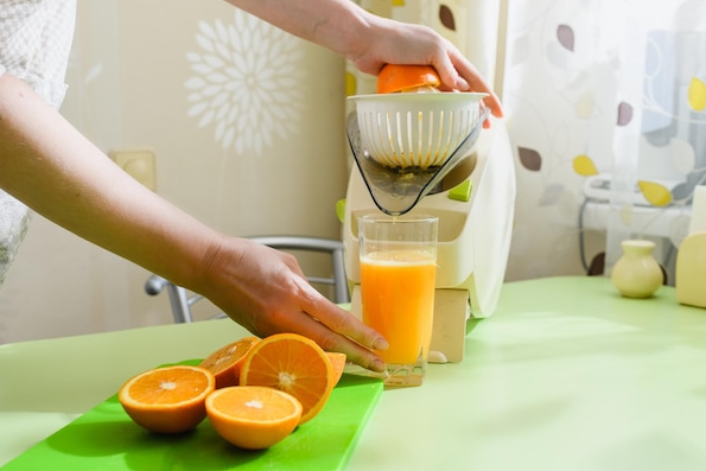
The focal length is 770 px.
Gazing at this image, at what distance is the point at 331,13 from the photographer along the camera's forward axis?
3.82 feet

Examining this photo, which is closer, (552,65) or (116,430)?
(116,430)

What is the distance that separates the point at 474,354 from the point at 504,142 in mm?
344

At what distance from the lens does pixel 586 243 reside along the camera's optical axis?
1.58 meters

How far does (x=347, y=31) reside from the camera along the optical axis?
1.16 m

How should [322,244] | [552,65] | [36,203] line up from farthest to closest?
[322,244]
[552,65]
[36,203]

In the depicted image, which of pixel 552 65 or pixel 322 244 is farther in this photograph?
pixel 322 244

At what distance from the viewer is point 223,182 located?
1.96 m

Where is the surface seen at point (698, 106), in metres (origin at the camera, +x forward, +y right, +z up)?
(1.32, 0.60, 0.22)

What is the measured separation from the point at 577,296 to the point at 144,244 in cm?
84

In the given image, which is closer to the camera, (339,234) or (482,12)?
(482,12)

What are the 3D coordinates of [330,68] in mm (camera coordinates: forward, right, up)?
(2059, -60, 448)

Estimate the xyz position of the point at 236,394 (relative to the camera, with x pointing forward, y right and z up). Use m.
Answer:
(0.72, -0.11, -0.15)

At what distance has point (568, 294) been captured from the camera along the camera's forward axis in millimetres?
1366

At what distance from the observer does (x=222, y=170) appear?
196 cm

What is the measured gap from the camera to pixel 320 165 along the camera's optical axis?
6.80ft

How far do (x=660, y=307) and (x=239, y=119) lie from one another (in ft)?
3.76

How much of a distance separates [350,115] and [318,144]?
97 cm

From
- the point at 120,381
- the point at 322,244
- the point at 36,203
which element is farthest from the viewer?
the point at 322,244

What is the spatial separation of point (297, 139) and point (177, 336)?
3.32ft

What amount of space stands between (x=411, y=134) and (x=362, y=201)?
13 cm

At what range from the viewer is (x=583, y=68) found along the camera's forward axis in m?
1.48

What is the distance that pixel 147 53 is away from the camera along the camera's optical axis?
1.83 meters
